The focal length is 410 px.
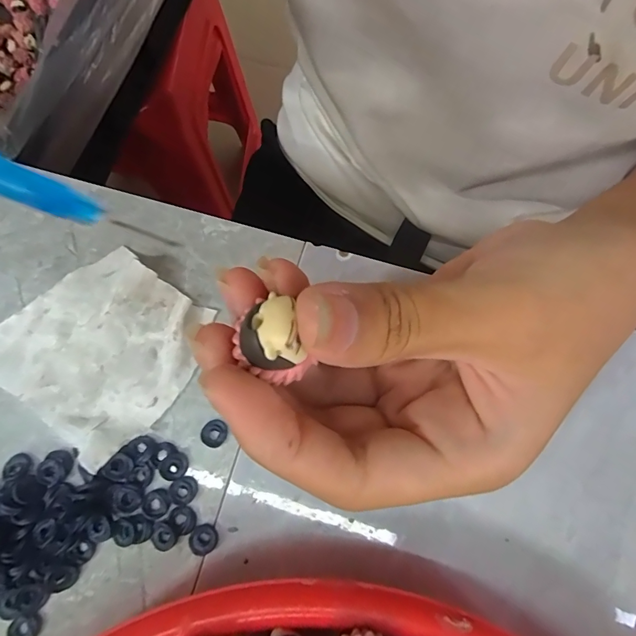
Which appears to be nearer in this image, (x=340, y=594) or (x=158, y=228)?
(x=340, y=594)

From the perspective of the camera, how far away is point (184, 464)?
0.143 metres

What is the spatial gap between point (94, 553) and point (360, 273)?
13.5 centimetres

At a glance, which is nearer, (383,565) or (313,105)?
(383,565)

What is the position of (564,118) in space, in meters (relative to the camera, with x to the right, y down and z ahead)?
(0.108, -0.087, 0.180)

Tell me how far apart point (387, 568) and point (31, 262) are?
17.3 cm

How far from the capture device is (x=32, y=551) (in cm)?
13.3

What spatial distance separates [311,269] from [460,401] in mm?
80

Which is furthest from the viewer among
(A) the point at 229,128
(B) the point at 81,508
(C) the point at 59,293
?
(A) the point at 229,128

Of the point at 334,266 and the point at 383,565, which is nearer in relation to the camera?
the point at 383,565

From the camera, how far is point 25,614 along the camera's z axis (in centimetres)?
13.0

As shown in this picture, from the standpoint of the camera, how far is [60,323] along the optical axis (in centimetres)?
15.3

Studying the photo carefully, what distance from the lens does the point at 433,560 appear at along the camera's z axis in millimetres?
137

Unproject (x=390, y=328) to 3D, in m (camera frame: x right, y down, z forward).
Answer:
(0.016, 0.002, 0.092)

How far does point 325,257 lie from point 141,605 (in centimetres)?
13.5

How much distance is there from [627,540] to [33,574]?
198 millimetres

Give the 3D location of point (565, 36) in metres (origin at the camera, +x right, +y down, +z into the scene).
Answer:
(0.092, -0.105, 0.153)

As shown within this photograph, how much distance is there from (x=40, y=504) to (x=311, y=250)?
0.428ft

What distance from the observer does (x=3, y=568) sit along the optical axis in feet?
0.423

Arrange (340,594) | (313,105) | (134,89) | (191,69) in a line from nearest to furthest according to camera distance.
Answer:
(340,594)
(313,105)
(134,89)
(191,69)

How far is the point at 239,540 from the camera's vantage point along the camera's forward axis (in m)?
0.139

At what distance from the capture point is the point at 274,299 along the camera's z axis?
8.8 cm

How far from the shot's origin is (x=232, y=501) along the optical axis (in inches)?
5.58
